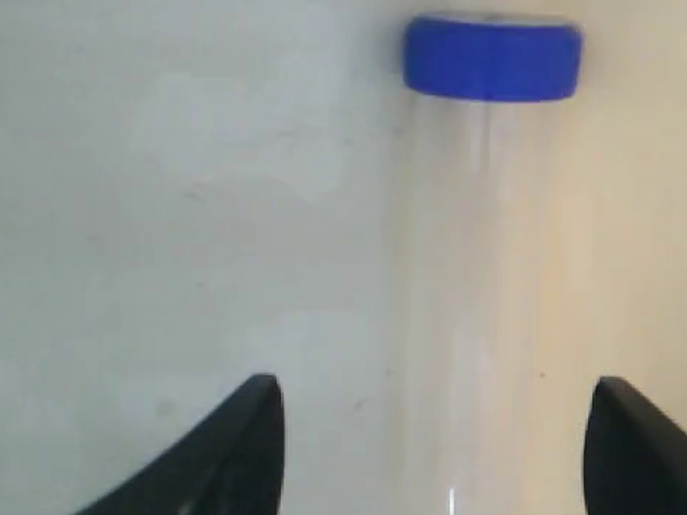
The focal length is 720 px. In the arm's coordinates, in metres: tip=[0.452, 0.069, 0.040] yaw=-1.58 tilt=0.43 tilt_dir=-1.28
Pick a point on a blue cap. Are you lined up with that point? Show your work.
Blue cap: at (462, 56)
Where the gripper would land: (364, 344)
Error right in the picture ≈ 0.010 m
Error up in the picture ≈ 0.061 m
Picture right, in the arm's axes = (cos(yaw), sin(yaw)) = (cos(-1.58), sin(-1.58)) = (-0.009, -1.000)
Picture up, in the arm's axes = (-sin(yaw), cos(yaw)) = (1.000, -0.009)
Move = error right × picture right + error up × picture up = 0.010 × (-0.009, -1.000) + 0.061 × (1.000, -0.009) = (0.061, -0.011) m
Target = tip + move = (0.452, 0.069) + (0.061, -0.011) = (0.513, 0.058) m
Length of the move = √(0.061² + (-0.011)²) = 0.062 m
Lined up (within 0.02 m)? 0.062 ≥ 0.02, so no
